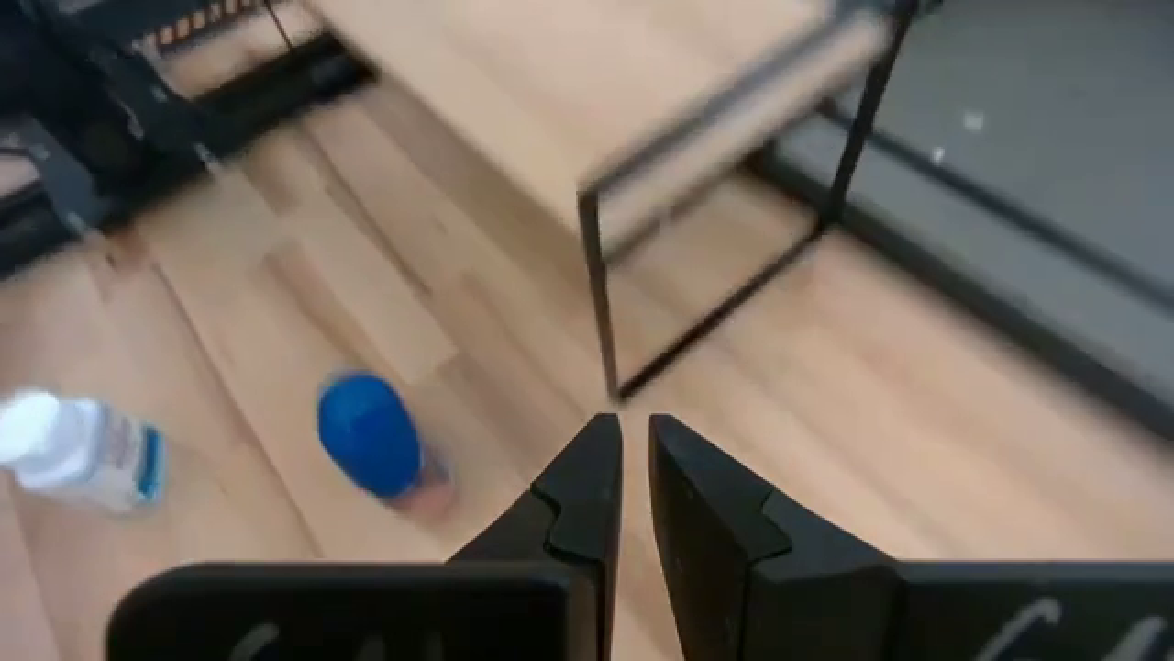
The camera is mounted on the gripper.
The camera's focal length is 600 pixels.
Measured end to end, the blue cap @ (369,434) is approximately 0.063 m.
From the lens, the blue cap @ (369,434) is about 0.271 m away.
